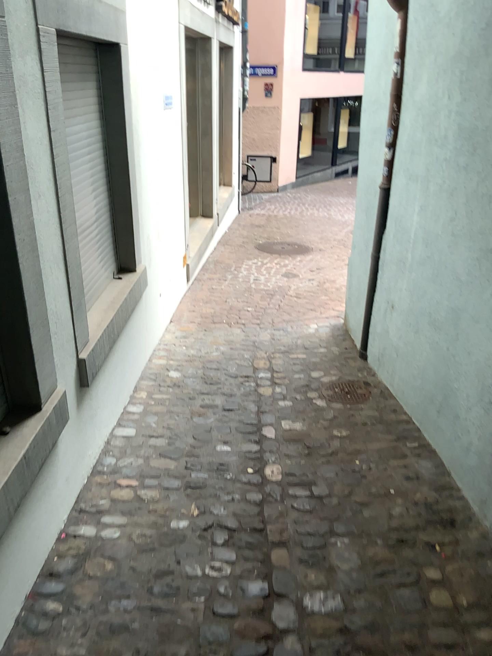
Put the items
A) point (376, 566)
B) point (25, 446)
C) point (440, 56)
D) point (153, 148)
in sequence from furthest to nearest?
point (153, 148) > point (440, 56) > point (376, 566) > point (25, 446)

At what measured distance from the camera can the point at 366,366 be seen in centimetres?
352

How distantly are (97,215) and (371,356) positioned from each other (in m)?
1.90

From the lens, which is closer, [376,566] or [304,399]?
[376,566]

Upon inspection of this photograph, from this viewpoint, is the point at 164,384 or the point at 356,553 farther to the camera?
the point at 164,384

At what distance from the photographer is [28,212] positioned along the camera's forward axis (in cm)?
159

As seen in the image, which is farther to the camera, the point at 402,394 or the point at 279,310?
the point at 279,310

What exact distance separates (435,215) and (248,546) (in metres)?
1.65

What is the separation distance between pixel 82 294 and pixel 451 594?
1760 millimetres

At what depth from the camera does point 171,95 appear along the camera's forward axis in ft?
10.8

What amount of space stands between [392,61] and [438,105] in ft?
2.32

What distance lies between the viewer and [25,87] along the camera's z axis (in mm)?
1588

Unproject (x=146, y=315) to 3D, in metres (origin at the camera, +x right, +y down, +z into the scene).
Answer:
(-0.61, -0.03, 3.34)

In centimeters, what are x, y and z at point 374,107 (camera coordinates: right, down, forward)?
(73, -120, 308)

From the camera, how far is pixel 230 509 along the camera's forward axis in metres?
2.22

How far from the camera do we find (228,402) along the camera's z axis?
3.09m

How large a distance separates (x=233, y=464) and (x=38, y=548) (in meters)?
0.94

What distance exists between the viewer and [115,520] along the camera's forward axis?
211cm

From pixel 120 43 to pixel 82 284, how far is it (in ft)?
4.20

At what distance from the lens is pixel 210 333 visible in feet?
13.4

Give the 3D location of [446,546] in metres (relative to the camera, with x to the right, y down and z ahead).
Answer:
(0.75, 0.84, 2.03)

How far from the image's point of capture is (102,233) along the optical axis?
2.80m

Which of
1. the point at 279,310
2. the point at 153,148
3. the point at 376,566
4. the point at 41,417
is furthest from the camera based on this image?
the point at 279,310
